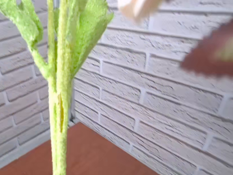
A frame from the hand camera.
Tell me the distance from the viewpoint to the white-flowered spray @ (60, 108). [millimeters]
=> 85 mm
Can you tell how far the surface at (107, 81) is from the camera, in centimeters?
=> 64.3 cm
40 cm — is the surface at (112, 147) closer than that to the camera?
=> Nope
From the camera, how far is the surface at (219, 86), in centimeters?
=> 46.1 cm
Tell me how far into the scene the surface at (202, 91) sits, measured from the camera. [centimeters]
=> 48.2 cm
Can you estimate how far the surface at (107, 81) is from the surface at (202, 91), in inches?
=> 10.3 in
